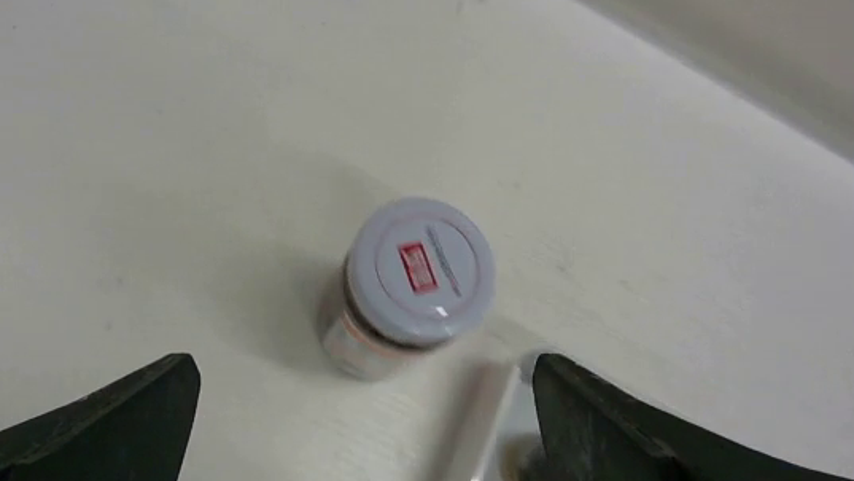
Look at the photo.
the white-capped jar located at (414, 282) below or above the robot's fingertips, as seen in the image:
above
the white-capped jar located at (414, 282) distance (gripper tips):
10 cm
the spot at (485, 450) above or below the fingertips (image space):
below
